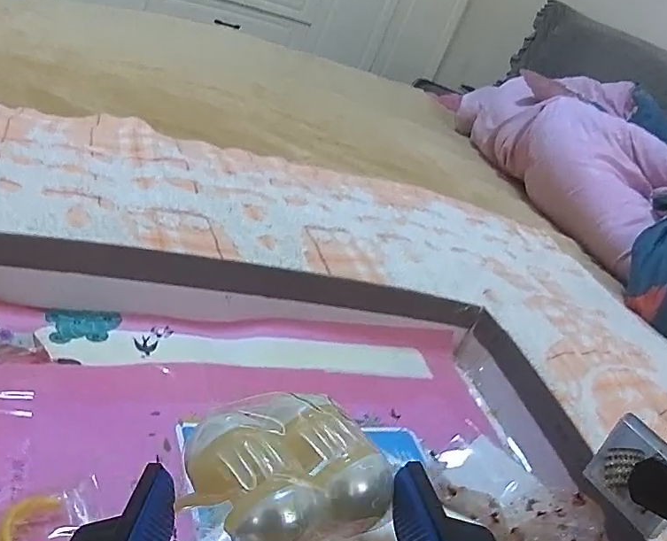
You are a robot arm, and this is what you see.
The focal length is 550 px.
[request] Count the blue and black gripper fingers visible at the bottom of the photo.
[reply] There are two gripper fingers visible.
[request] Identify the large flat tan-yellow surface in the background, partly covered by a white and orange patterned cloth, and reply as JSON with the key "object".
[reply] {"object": "bed"}
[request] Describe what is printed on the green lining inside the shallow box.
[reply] The lining inside the box is pink, not green, and it has small printed pictures such as a dark bird.
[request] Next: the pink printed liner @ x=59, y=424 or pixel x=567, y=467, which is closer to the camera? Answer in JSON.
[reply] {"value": "pink printed liner @ x=59, y=424"}
